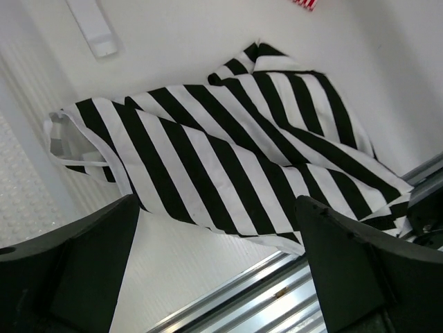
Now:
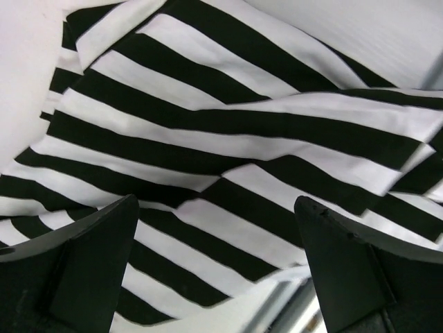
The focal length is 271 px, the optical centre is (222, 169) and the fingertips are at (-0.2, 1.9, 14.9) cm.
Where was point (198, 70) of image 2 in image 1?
[311, 110]
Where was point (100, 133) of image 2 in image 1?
[251, 105]
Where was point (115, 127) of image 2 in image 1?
[259, 107]
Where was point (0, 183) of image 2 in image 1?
[158, 91]
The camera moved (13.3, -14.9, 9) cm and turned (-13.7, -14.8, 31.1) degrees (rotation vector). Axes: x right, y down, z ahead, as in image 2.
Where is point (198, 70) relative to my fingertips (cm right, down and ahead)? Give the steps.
Same point in image 1: (311, 110)
Lens distortion: small
With the camera's turn undone = (311, 110) rotated by (13.7, 14.8, -31.1) degrees = (334, -42)
Shift in x = 334 - 198 = 136 px
Pixels from centre = 334 - 222 = 112 px
Depth = (focal length * move right - pixels from centre * move ahead) / shift = (271 * 13.3 - 112 * 9) / 136 = (3604.3 - 1008) / 136 = 2596.3 / 136 = 19.1 cm
Right of the camera = (x - centre x) * depth / focal length = (198 - 222) * 19.1 / 271 = -1.7 cm
Down from the camera = (y - centre y) * depth / focal length = (70 - 169) * 19.1 / 271 = -7.0 cm
From the fingertips = (right, down, depth) - fingertips = (-1.7, -7.0, 19.1) - (-0.2, 1.9, 14.9) = (-1.5, -8.9, 4.2) cm
Would closing now pinch that exact spot? no
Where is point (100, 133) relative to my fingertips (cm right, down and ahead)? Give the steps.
Same point in image 1: (251, 105)
Lens distortion: small
With the camera's turn undone = (251, 105) rotated by (13.7, 14.8, -31.1) degrees = (266, 2)
Shift in x = 266 - 100 = 166 px
Pixels from centre = 266 - 222 = 44 px
Depth = (focal length * move right - pixels from centre * move ahead) / shift = (271 * 13.3 - 44 * 9) / 166 = (3604.3 - 396) / 166 = 3208.3 / 166 = 19.3 cm
Right of the camera = (x - centre x) * depth / focal length = (100 - 222) * 19.3 / 271 = -8.7 cm
Down from the camera = (y - centre y) * depth / focal length = (133 - 169) * 19.3 / 271 = -2.6 cm
From the fingertips = (right, down, depth) - fingertips = (-8.7, -2.6, 19.3) - (-0.2, 1.9, 14.9) = (-8.5, -4.5, 4.4) cm
Would closing now pinch that exact spot? no
